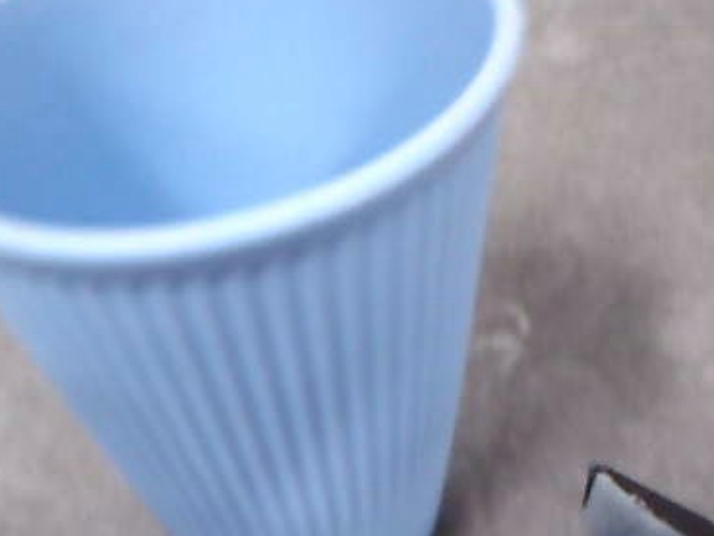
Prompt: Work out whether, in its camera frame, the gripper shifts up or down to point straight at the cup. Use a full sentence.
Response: As shown by the wrist cam, the gripper reaches the cup in aim by moving up.

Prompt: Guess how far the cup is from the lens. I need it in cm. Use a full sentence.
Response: Looking through the camera, the cup is about 9.1 cm away.

